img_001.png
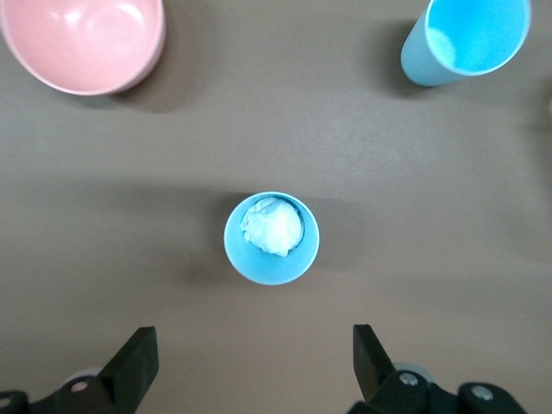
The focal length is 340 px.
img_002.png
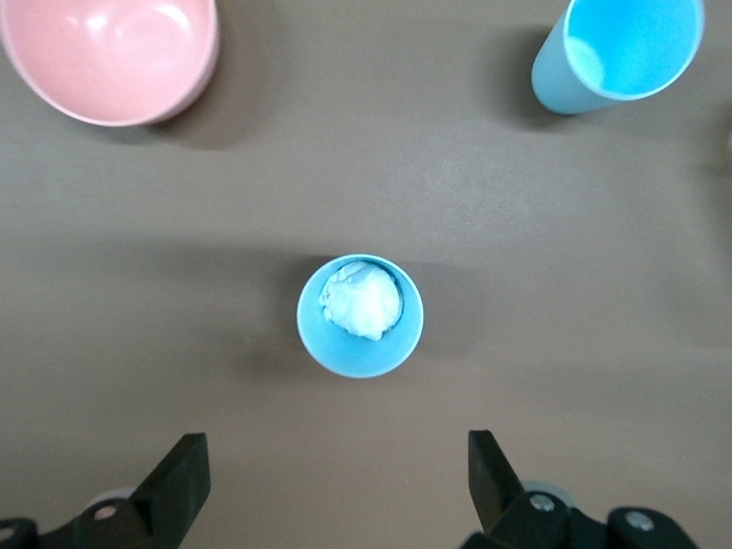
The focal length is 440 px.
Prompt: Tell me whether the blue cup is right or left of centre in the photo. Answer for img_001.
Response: right

